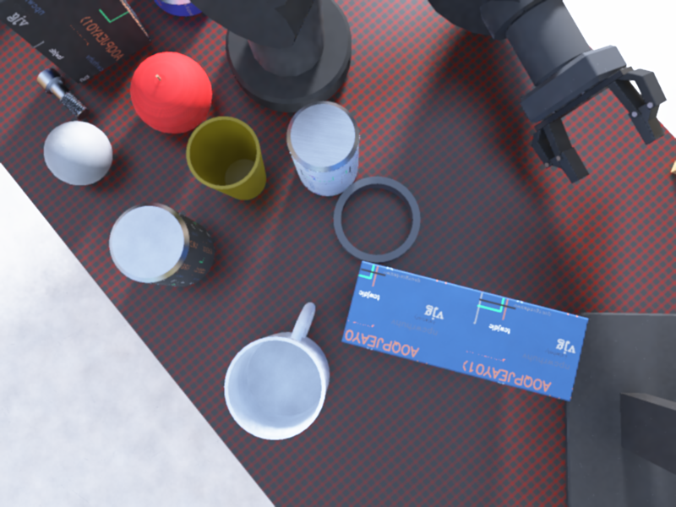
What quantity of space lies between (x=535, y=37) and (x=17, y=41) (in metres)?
0.564

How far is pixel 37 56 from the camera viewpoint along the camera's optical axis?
0.677 metres

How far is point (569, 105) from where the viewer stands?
0.563m

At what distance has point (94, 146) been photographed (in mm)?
609

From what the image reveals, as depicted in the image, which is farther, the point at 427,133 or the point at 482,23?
the point at 427,133

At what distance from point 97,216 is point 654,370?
0.618 m

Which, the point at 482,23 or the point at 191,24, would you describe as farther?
the point at 191,24

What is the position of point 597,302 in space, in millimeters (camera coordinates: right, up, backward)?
(278, -52, -637)

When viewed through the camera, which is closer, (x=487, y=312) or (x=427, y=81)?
(x=487, y=312)

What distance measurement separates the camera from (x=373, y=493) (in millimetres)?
624

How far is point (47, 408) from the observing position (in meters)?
1.259

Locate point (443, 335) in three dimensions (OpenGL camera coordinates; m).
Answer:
(0.073, -0.058, -0.416)

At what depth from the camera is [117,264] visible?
54.3cm

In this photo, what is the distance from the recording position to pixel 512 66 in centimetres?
66.3

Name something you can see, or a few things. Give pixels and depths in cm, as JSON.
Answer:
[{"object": "can", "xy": [160, 246], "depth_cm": 54.2}, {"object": "ball", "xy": [78, 153], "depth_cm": 60.0}, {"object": "bolt", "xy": [62, 92], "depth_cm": 65.1}, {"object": "mug", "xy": [278, 382], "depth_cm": 63.3}]

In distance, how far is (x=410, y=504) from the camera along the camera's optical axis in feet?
2.042

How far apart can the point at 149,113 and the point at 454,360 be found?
0.395 metres

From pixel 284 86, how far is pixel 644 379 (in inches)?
19.13
